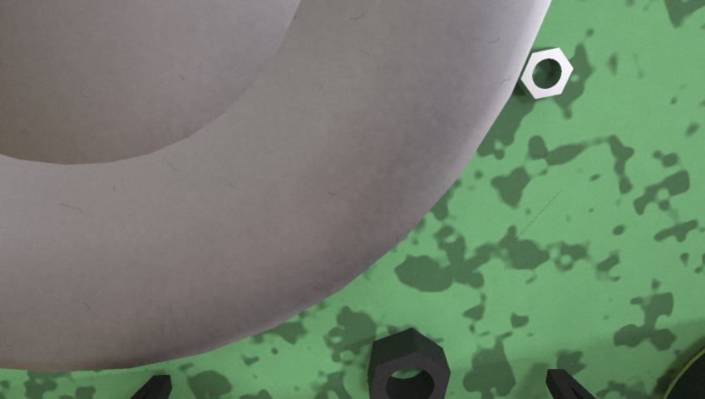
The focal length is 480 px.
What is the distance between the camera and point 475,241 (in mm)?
120

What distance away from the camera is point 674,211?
119 mm

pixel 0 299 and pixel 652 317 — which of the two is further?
pixel 652 317

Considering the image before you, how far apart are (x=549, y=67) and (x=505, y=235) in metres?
0.04

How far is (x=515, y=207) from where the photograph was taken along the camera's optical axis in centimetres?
11.7

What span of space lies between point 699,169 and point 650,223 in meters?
0.02

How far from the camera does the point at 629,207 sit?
0.12m

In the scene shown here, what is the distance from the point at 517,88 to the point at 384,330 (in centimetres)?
7.0

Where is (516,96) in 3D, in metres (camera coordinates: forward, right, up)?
(0.107, 0.037, 0.023)

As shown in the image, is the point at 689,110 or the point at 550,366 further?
the point at 550,366

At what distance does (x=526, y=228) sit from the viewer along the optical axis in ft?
0.39

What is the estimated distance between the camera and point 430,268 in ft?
0.40

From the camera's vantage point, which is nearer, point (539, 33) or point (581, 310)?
point (539, 33)

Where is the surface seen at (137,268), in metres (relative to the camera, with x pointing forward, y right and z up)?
(0.104, -0.047, -0.015)

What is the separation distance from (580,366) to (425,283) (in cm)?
5.3

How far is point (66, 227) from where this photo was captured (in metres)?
0.10

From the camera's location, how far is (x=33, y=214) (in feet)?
0.34
